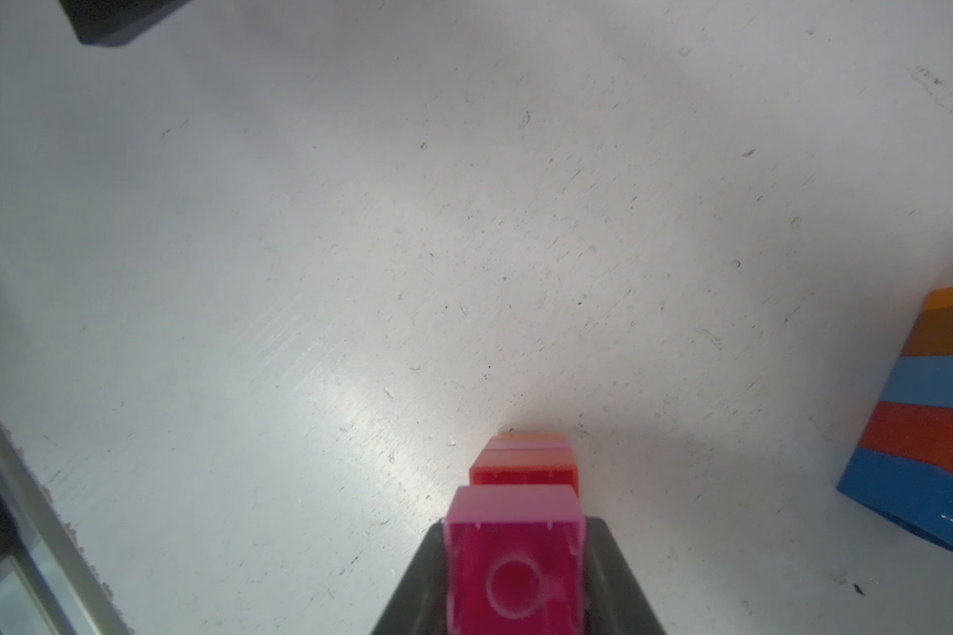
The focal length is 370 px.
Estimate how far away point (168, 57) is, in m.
0.187
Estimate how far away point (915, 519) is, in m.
0.118
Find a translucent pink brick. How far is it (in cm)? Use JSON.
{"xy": [512, 527], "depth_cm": 7.8}
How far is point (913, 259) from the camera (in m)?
0.153
